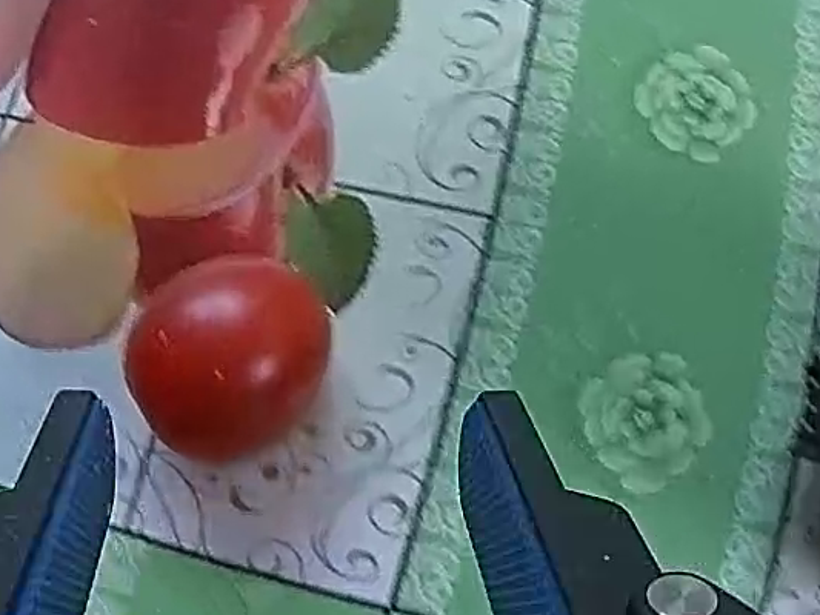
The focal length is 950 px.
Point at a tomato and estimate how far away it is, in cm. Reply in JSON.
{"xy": [233, 339], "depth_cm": 13.6}
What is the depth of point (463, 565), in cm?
14.1
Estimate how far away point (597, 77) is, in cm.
16.6
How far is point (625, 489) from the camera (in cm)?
14.0
